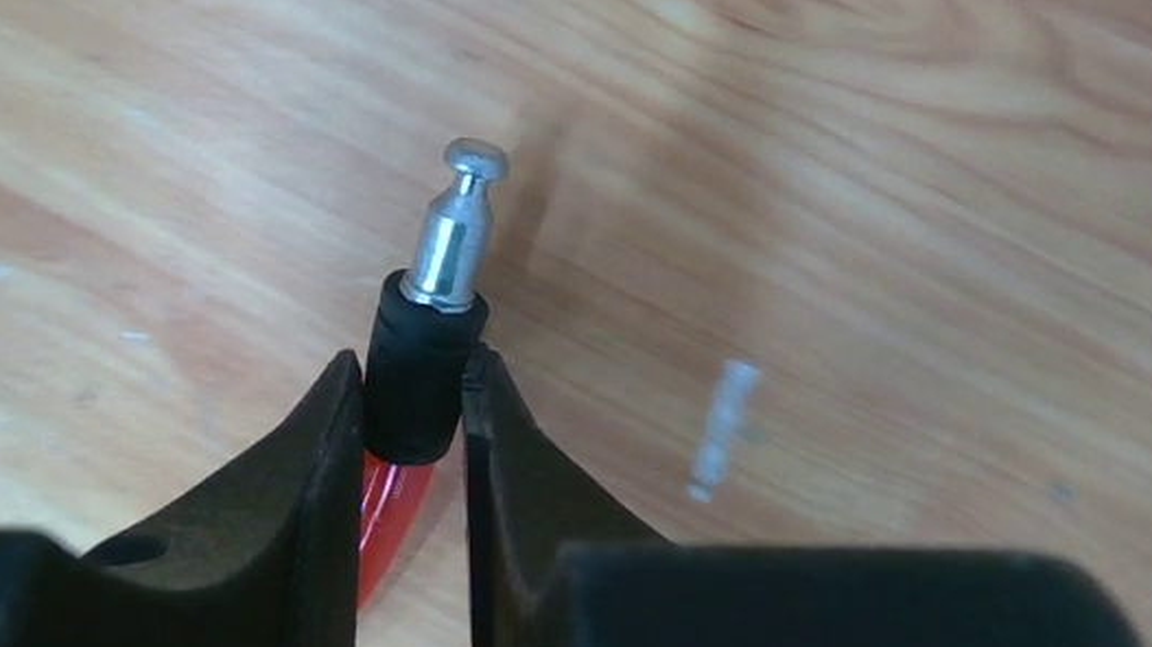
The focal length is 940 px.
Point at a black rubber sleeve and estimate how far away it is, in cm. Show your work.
Location: (425, 339)
Edge pixels: (389, 462), (433, 310)
Size in pixels = √((433 − 389)² + (462 − 310)²) = 158 px
Physical size ≈ 2.5 cm
Distance from the camera = focal length × physical size ÷ size in pixels = 940 × 2.5 ÷ 158 = 14.9 cm
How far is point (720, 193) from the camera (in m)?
0.14
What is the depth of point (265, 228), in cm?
15.9
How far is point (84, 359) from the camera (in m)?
0.18
